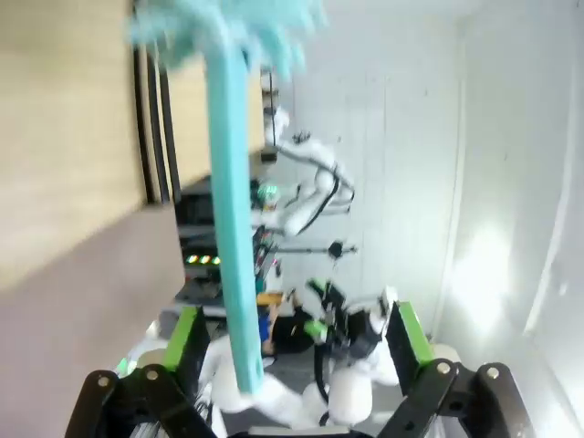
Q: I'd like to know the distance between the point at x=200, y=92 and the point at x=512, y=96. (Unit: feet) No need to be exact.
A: 8 ft
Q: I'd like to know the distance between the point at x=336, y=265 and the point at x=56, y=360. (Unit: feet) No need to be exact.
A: 12 ft
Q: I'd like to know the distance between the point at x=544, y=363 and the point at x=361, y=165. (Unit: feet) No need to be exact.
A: 8 ft
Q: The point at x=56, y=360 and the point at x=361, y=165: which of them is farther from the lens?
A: the point at x=361, y=165
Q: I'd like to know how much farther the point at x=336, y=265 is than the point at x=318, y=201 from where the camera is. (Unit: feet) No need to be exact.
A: 7 ft
